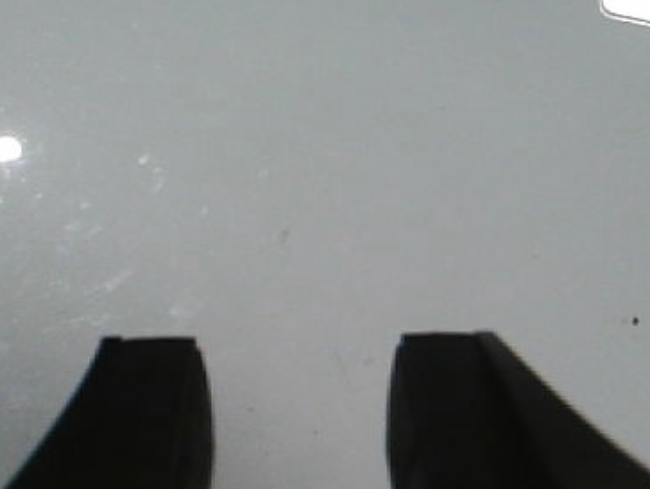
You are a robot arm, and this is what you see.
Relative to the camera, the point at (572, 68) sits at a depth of 439 mm.
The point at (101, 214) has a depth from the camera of 355 mm.
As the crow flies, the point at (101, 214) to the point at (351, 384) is 121 mm.
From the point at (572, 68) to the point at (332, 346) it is 196 mm.
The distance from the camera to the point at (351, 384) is 343 mm.
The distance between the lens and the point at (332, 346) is 348 mm.
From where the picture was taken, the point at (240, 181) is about 375 mm away.
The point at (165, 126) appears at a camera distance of 380 mm.
